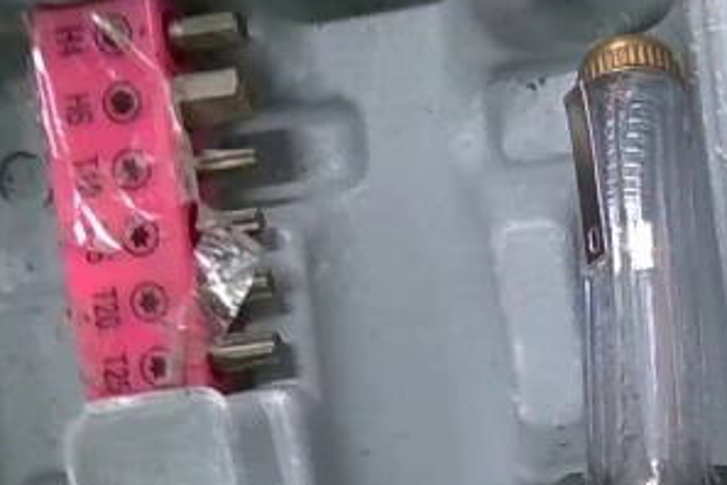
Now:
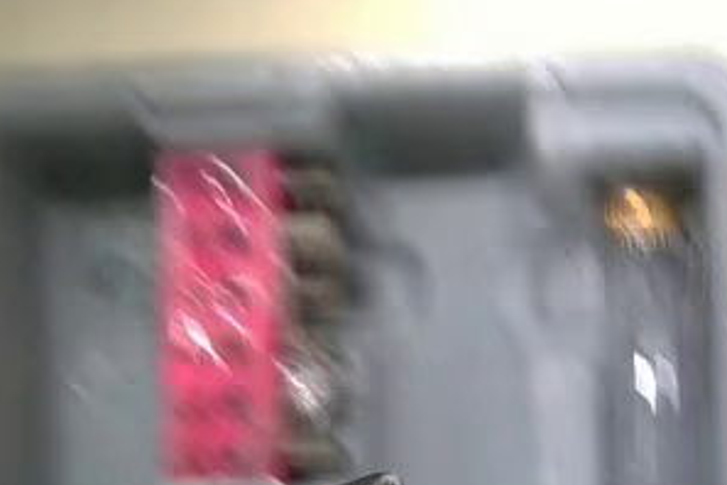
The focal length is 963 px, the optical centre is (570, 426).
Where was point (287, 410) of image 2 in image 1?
[212, 306]
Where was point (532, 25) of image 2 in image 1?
out of view
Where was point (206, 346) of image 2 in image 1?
[110, 240]
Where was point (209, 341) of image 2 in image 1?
[112, 234]
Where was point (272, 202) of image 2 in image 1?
[166, 60]
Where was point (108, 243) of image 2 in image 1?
[8, 132]
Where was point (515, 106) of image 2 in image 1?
out of view
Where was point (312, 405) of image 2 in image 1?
[239, 298]
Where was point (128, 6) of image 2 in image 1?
out of view
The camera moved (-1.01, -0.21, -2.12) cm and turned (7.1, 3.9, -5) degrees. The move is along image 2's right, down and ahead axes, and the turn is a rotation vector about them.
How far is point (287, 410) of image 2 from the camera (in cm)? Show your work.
In image 1: (212, 306)
Lens distortion: small
Without the rotation = (212, 306) rotated by (-7.1, -3.9, 5) degrees = (146, 390)
Parallax in x = 146 − 287 = -141 px
Pixels from centre = 146 − 570 = -424 px
Depth = (focal length × move right − pixels from centre × move ahead) ÷ parallax = (963 × (-1.01) − (-424) × (-2.12)) ÷ (-141) = (-972.63 − 898.88) ÷ (-141) = -1871.51 ÷ (-141) = 13.3 cm
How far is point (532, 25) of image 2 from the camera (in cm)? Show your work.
In image 1: out of view, so can't triangulate
Depth ≈ 14.9 cm
